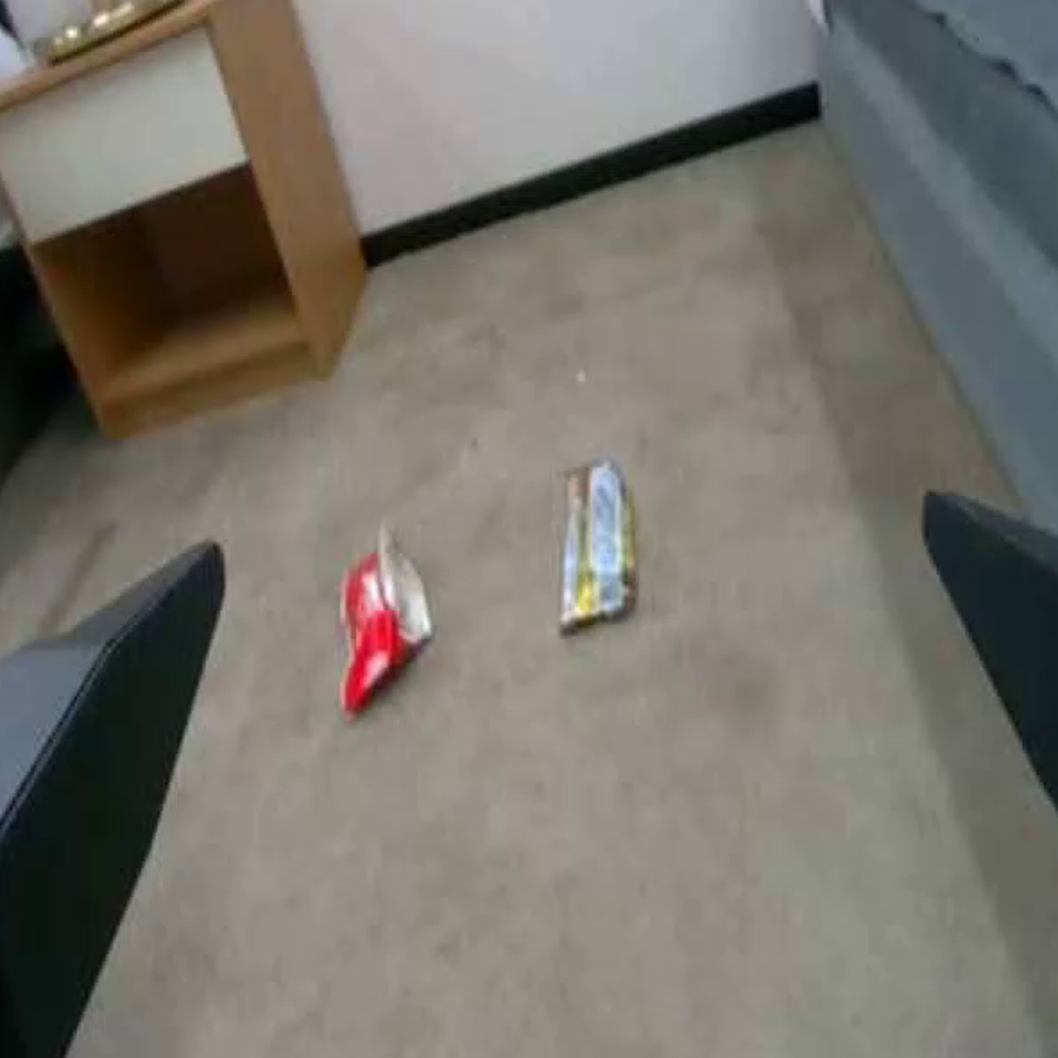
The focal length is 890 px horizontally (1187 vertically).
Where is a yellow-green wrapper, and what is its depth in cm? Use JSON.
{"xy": [598, 575], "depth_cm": 85.2}
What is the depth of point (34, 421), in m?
1.606
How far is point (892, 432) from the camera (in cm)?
87.9
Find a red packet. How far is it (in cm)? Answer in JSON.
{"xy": [383, 602], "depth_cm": 85.7}
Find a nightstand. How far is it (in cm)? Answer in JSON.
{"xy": [163, 163], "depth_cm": 125.1}
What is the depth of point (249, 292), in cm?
154.6
